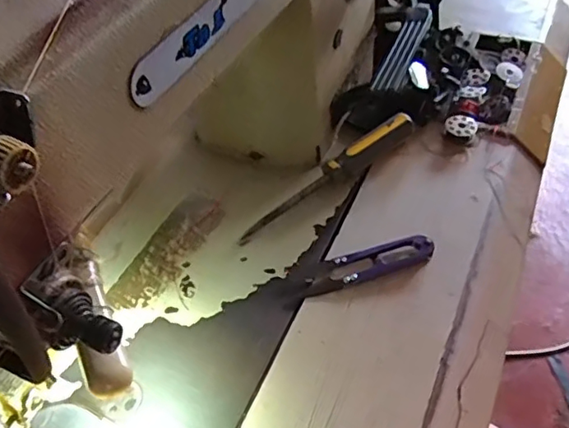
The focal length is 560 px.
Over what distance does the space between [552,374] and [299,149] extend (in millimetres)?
920

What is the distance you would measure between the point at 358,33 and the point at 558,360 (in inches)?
37.70

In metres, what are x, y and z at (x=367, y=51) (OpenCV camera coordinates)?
(0.073, -0.143, 0.496)

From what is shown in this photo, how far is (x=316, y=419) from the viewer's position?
0.313m

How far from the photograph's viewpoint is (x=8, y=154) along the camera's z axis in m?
0.147

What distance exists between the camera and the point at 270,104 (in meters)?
0.417

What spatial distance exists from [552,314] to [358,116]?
36.44 inches

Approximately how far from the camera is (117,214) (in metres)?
0.423

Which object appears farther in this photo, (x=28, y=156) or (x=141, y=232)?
(x=141, y=232)

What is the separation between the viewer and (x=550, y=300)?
121.1 centimetres

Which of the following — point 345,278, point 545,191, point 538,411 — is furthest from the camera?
point 545,191

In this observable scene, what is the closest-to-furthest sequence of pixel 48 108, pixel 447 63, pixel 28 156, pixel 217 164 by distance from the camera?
pixel 28 156
pixel 48 108
pixel 217 164
pixel 447 63

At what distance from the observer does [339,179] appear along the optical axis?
1.395 feet

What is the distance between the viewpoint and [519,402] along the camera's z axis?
3.524ft

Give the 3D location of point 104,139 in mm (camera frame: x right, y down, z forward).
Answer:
(-67, -28, 211)

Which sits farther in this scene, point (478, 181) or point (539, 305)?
point (539, 305)

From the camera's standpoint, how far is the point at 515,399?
107.8cm

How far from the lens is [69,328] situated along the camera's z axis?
0.212 meters

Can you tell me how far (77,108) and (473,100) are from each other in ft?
1.221

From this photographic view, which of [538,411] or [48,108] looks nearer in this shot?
[48,108]

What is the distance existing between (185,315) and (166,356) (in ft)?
0.096

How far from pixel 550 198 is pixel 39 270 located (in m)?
1.464

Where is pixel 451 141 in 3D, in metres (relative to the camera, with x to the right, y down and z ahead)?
(0.136, -0.059, 0.457)
